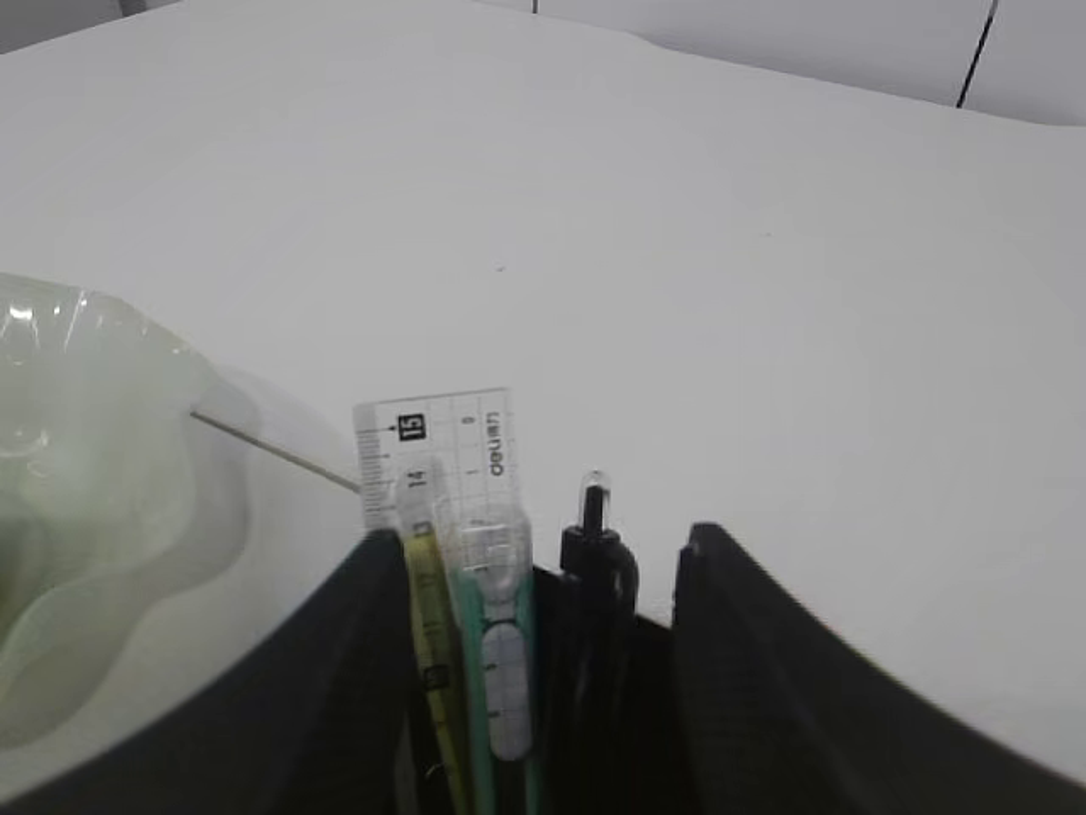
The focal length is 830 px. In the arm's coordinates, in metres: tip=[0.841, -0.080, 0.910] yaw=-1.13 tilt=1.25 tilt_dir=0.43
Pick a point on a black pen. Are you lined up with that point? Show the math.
Black pen: pixel (596, 571)
Going straight down, the gripper lands at: (520, 751)
Offset right in the image ≈ 0.013 m
Offset up in the image ≈ 0.024 m
Image right, in the arm's axes = (cos(yaw), sin(yaw)) = (cos(-1.13), sin(-1.13)) = (0.427, -0.904)
Image up, in the arm's axes = (-sin(yaw), cos(yaw)) = (0.904, 0.427)
Move = offset right * image right + offset up * image up = 0.013 * (0.427, -0.904) + 0.024 * (0.904, 0.427) = (0.027, -0.002) m
Target = tip + move = (0.841, -0.080) + (0.027, -0.002) = (0.868, -0.082) m
Distance to move = sqrt(0.027^2 + (-0.002)^2) = 0.027 m
Lined up (within 0.02 m)? 0.027 >= 0.02, so no
